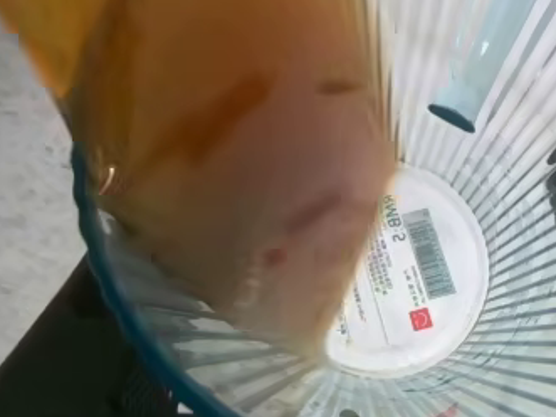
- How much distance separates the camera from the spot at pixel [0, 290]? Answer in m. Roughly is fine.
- Maybe 0.31 meters.
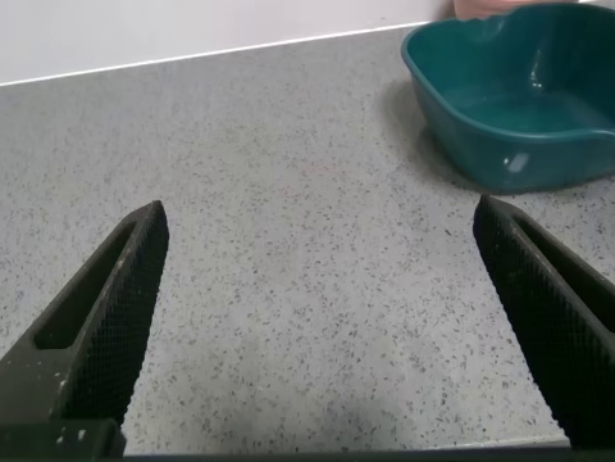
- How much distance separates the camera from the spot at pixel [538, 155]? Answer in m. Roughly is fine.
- Maybe 0.30 meters.
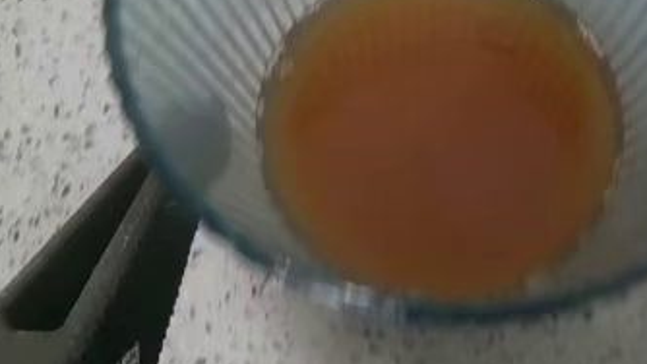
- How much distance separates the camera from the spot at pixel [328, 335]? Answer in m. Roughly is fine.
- Maybe 0.17 meters.
